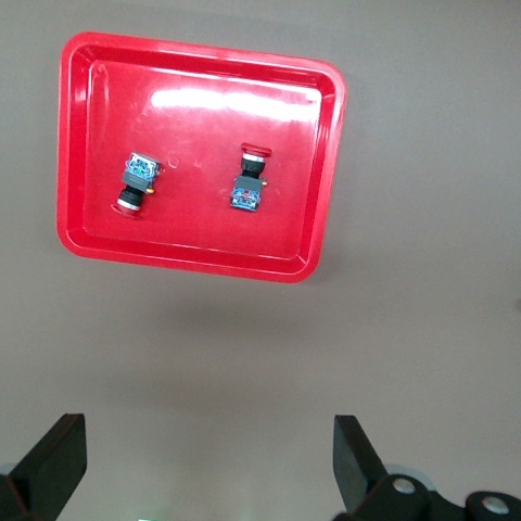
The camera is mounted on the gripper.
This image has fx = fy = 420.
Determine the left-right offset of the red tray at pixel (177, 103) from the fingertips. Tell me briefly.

Roughly 65 mm left.

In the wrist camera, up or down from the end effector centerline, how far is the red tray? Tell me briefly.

229 mm up.

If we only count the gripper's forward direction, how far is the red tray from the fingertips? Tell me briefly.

About 372 mm.

